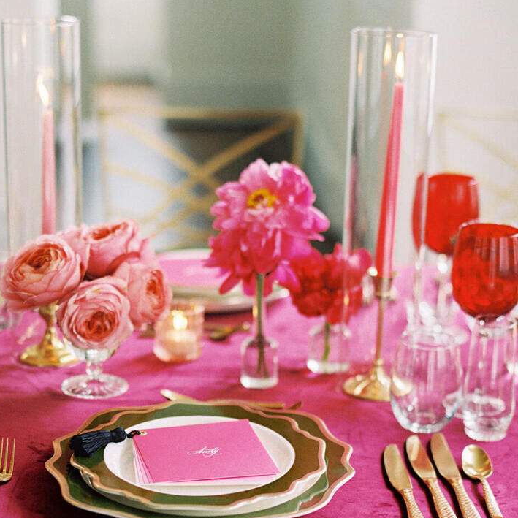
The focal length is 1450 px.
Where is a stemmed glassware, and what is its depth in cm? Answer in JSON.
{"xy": [443, 230], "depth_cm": 187.9}
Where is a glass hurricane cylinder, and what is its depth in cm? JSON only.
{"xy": [387, 167], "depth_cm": 173.2}
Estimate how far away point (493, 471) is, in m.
1.53
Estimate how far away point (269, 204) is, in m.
1.72
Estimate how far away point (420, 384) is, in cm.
163.2
